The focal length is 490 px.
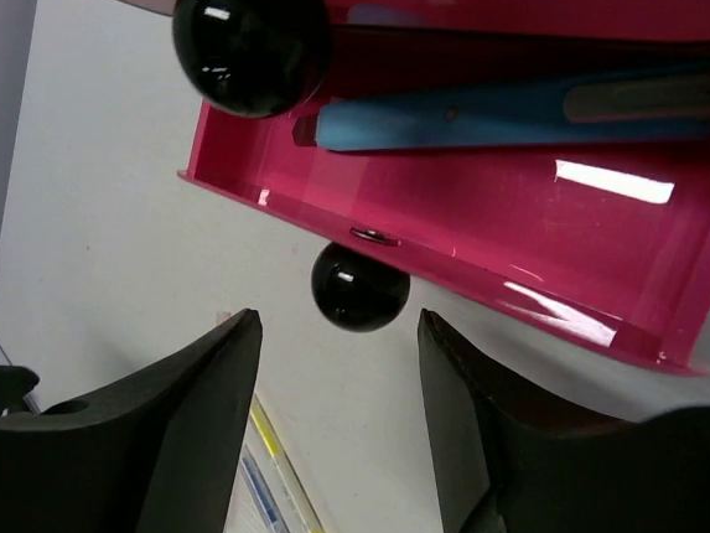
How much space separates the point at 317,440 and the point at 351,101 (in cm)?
19.7

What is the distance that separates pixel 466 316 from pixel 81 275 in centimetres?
41.6

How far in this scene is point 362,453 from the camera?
264 millimetres

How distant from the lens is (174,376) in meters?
0.092

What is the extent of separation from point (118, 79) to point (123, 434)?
472 millimetres

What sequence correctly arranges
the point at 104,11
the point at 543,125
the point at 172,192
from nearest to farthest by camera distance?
1. the point at 543,125
2. the point at 172,192
3. the point at 104,11

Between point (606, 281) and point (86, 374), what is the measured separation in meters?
0.486

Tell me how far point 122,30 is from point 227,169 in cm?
34.4

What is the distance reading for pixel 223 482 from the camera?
0.359 feet

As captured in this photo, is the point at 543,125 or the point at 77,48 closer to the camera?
the point at 543,125

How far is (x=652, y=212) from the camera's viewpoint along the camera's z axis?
124 mm

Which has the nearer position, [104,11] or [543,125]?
[543,125]

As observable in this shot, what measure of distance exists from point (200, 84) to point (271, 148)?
11.5cm

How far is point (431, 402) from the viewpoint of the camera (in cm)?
12.5

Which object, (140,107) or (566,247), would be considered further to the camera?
(140,107)

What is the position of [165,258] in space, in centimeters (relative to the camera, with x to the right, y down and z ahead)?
(-15.2, -0.6, 39.1)

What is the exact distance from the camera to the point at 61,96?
1.730ft

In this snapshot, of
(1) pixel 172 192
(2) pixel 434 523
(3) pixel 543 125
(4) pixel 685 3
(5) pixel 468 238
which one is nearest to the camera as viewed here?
(4) pixel 685 3

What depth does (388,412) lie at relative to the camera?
0.254 meters

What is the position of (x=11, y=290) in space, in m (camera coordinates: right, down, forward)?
(-0.430, 0.030, 0.606)

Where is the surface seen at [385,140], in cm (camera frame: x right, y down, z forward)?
(1.0, -4.1, 16.0)

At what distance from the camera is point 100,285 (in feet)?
1.499

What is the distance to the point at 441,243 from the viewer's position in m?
0.165
